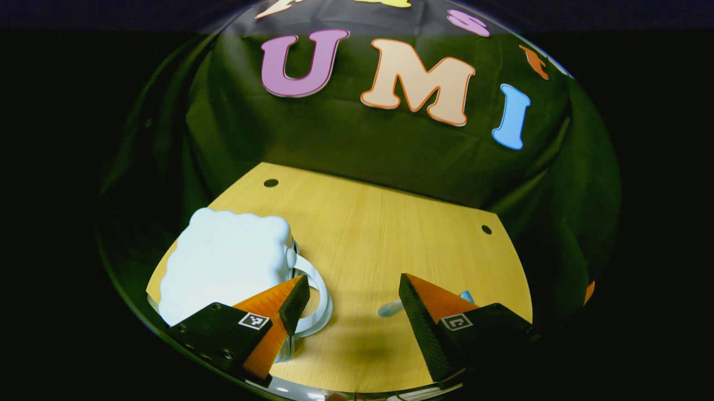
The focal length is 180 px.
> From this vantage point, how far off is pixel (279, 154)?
It's 615 millimetres away.
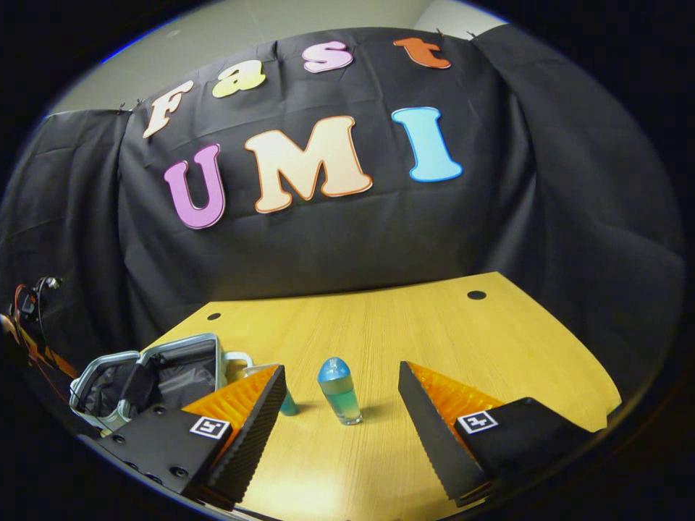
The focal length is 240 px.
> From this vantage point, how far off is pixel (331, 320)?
It's 598 millimetres away.
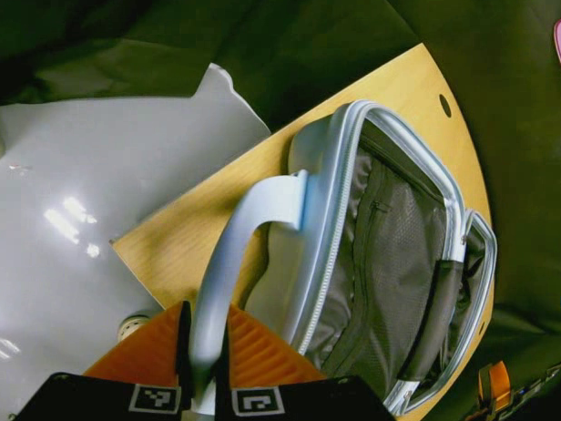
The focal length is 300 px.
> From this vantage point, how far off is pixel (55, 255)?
It's 614 millimetres away.
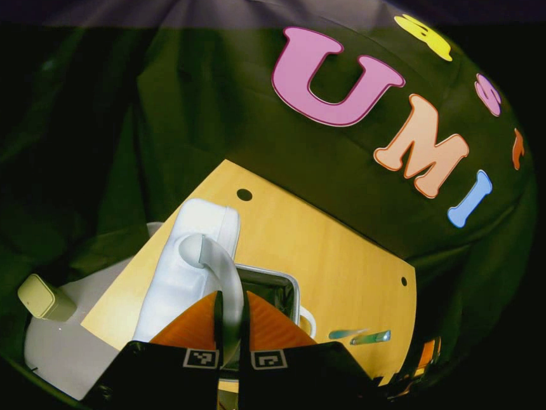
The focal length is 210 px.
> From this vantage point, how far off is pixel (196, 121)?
It's 582 millimetres away.
